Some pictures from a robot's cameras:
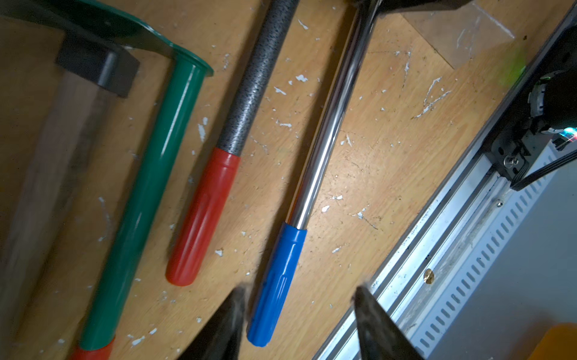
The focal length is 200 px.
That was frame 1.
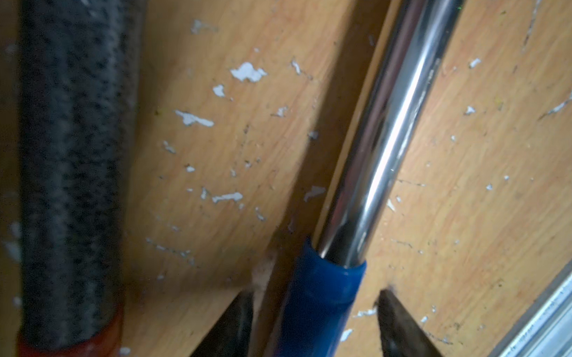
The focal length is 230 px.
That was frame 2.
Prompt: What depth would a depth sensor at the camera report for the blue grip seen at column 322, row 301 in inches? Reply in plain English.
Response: About 3.3 inches from the camera.

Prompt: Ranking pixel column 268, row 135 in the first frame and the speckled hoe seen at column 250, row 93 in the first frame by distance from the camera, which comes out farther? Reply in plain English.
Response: My answer is pixel column 268, row 135 in the first frame.

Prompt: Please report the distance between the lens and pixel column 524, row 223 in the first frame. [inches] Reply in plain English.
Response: I'd say 10.8 inches.

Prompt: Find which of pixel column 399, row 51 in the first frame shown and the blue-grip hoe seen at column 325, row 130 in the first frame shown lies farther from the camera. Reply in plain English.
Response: Pixel column 399, row 51 in the first frame shown is the farther one.

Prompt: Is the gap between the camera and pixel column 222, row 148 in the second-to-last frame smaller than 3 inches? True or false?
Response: false

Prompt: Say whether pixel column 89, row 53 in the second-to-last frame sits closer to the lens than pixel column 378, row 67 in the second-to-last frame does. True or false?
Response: true

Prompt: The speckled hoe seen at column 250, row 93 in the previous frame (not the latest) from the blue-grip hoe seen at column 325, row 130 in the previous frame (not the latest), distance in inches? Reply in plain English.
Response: Estimated: 2.8 inches.

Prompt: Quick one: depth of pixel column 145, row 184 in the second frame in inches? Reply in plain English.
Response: Around 3.6 inches.

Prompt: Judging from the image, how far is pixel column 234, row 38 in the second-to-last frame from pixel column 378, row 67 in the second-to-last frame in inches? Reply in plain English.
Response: 5.7 inches or so.

